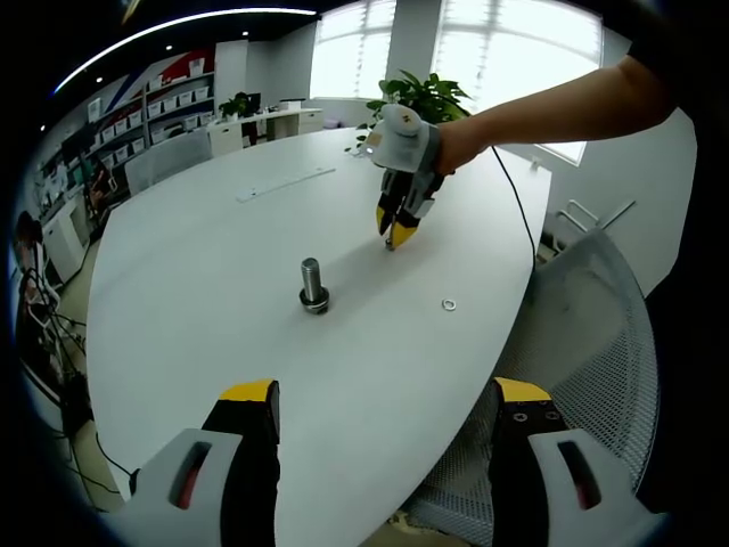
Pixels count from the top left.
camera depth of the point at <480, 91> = 1.809 m
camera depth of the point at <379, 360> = 0.240 m
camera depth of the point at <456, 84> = 0.650 m
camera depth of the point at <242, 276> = 0.305 m
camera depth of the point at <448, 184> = 0.657 m
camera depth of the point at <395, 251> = 0.378 m
